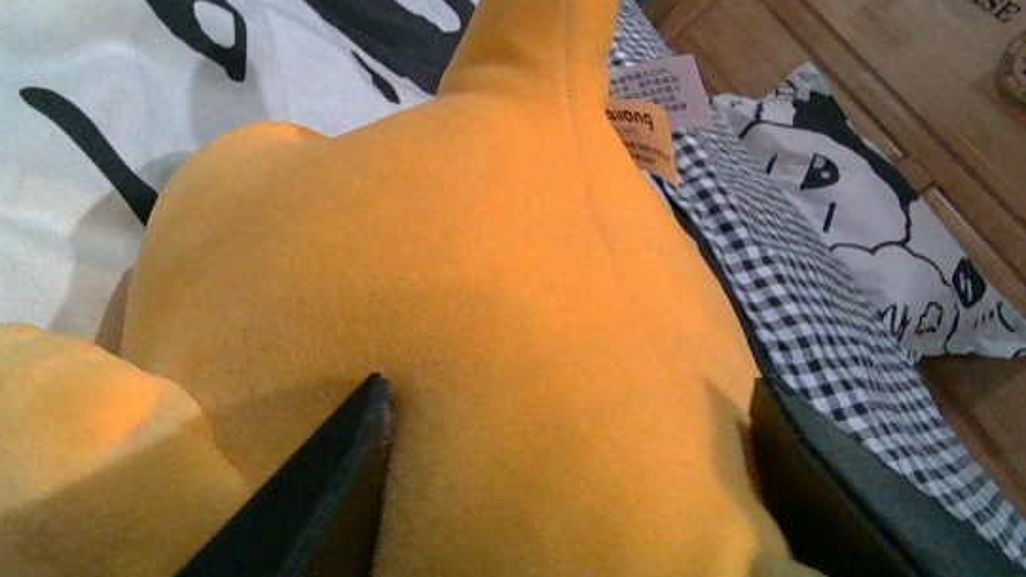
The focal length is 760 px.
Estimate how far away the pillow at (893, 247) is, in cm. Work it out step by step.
True size ≈ 61.7 cm
Opposite edges: (763, 97), (989, 358)
Apparent size = √((989 - 763)² + (358 - 97)²) = 345 px
Distance from the camera = focal length · true size / apparent size = 760 · 61.7 / 345 = 135.9 cm
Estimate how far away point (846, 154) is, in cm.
139.3
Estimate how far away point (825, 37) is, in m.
1.625
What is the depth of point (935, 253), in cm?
126.7
